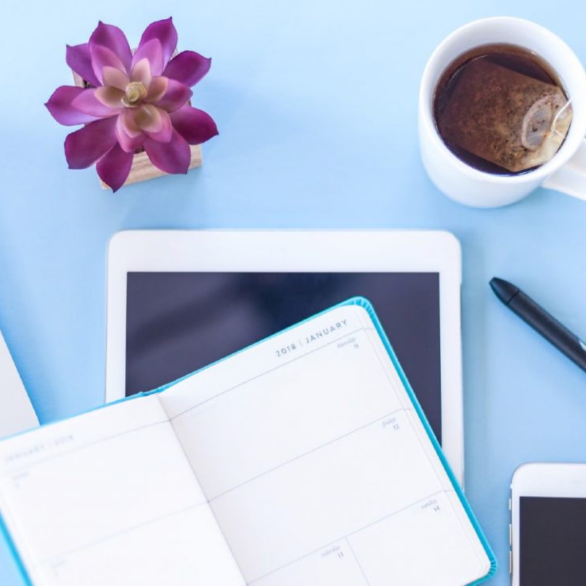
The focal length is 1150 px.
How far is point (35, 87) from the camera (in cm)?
59.6
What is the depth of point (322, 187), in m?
0.577
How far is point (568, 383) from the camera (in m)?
0.559
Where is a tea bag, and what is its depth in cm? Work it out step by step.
Position in the image: (505, 116)
Opposite edges: (448, 96), (564, 136)
Apparent size = sqrt((564 - 448)^2 + (136 - 96)^2) = 123 px
Physical size ≈ 5.6 cm
Distance from the camera = focal length * physical size / apparent size = 1150 * 5.6 / 123 = 52.4 cm
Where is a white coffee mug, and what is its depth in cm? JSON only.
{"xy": [555, 174], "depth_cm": 51.4}
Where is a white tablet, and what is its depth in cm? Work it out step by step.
Position in the image: (278, 294)
Opposite edges: (107, 294), (459, 313)
Apparent size = sqrt((459 - 107)^2 + (313 - 294)^2) = 353 px
Physical size ≈ 17.3 cm
Distance from the camera = focal length * physical size / apparent size = 1150 * 17.3 / 353 = 56.4 cm
